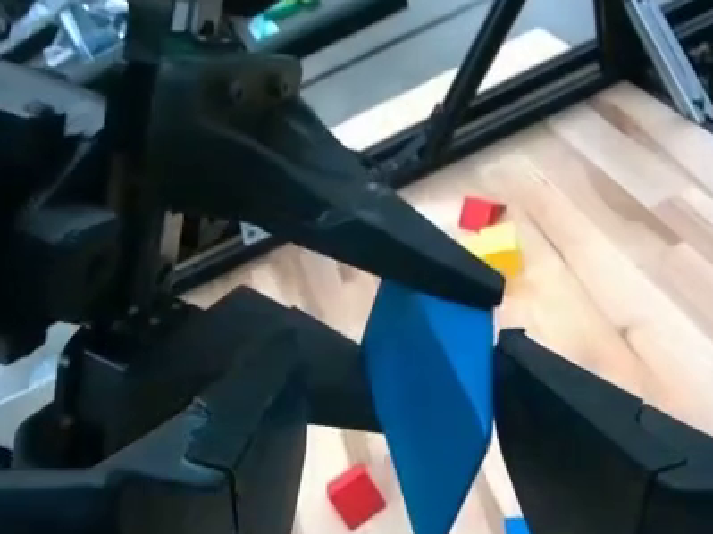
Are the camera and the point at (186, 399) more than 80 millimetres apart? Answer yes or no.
Yes
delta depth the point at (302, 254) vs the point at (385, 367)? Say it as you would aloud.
Four hundred seventy-seven millimetres
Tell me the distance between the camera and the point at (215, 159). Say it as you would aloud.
One hundred seventeen millimetres
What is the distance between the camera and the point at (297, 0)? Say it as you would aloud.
Nine hundred ninety millimetres
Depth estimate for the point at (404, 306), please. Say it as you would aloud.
One hundred twenty-seven millimetres
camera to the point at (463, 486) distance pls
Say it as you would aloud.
Ninety-two millimetres
